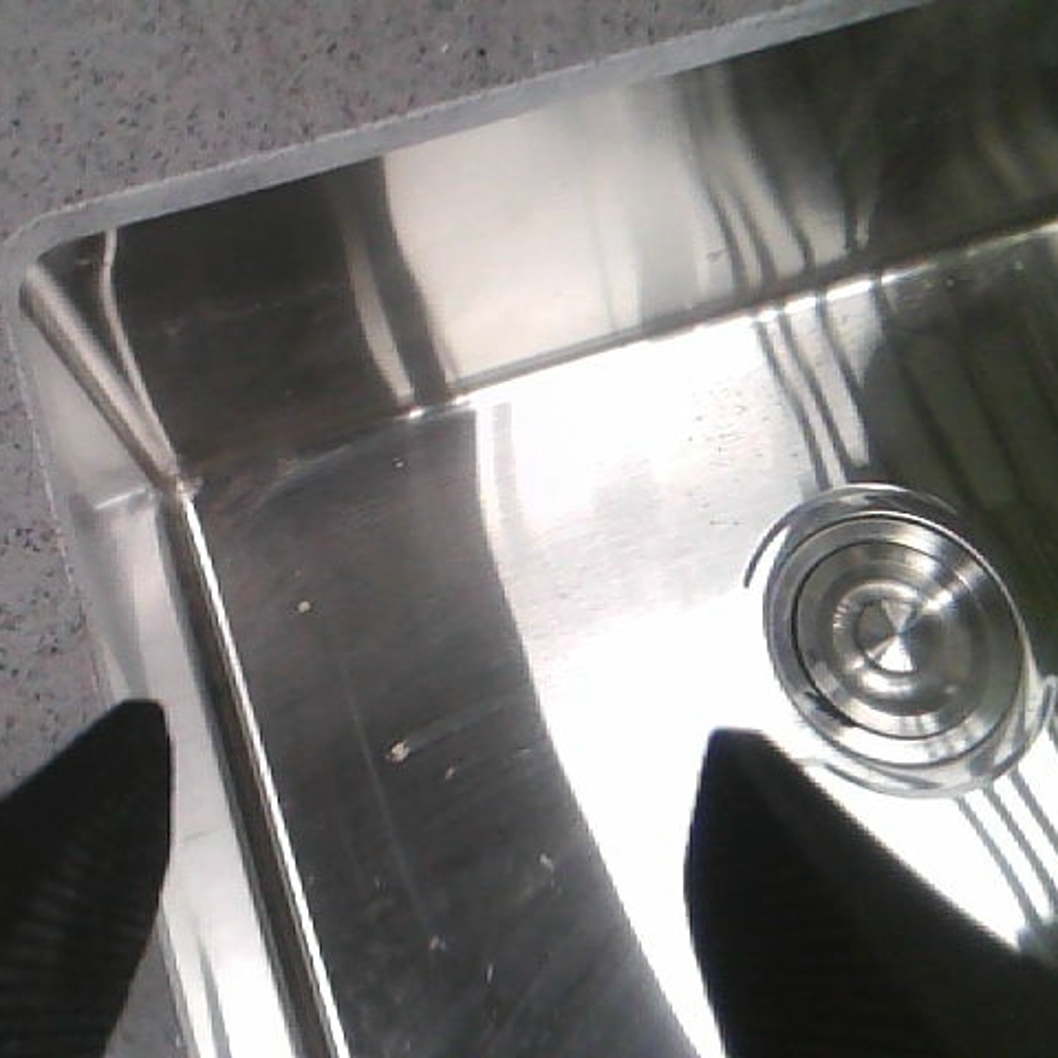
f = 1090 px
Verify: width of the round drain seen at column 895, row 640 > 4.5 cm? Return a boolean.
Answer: true
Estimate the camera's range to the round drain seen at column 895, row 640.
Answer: 46.0 cm
